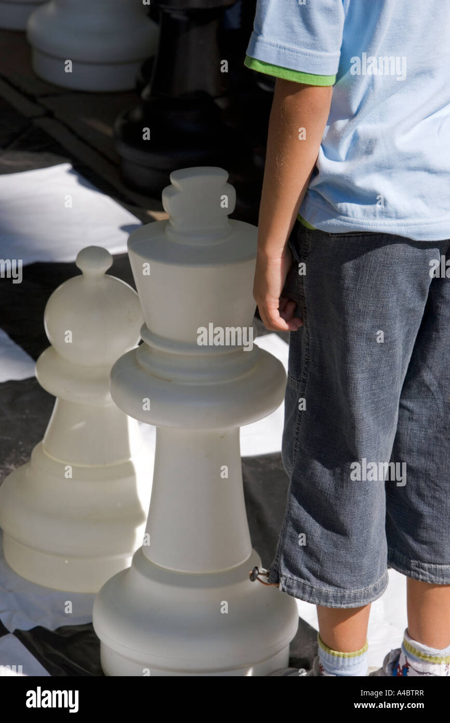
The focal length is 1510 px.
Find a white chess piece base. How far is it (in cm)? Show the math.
Location: (192, 622)
Edge pixels: (94, 619), (296, 625)
Span in the image = √((296 - 94)² + (625 - 619)²) = 202 px
True span ≈ 27.0 cm
Distance = focal length × true span / span in the image = 1510 × 27.0 / 202 = 201.8 cm
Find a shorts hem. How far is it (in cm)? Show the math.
Location: (329, 593)
Edge pixels: (268, 580), (381, 594)
Span in the image = √((381 - 268)² + (594 - 580)²) = 114 px
True span ≈ 14.4 cm
Distance = focal length × true span / span in the image = 1510 × 14.4 / 114 = 190.7 cm
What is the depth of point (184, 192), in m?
1.900
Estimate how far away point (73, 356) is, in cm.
219.7
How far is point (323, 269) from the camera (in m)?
1.791
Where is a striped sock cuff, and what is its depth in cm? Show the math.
Location: (339, 652)
Edge pixels: (318, 646), (365, 652)
Span in the image = √((365 - 318)² + (652 - 646)²) = 47 px
True span ≈ 6.1 cm
Distance = focal length × true span / span in the image = 1510 × 6.1 / 47 = 196.0 cm
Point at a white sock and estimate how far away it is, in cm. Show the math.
Location: (342, 661)
Edge pixels: (318, 657), (367, 665)
Span in the image = √((367 - 318)² + (665 - 657)²) = 50 px
True span ≈ 6.4 cm
Distance = focal length × true span / span in the image = 1510 × 6.4 / 50 = 193.3 cm
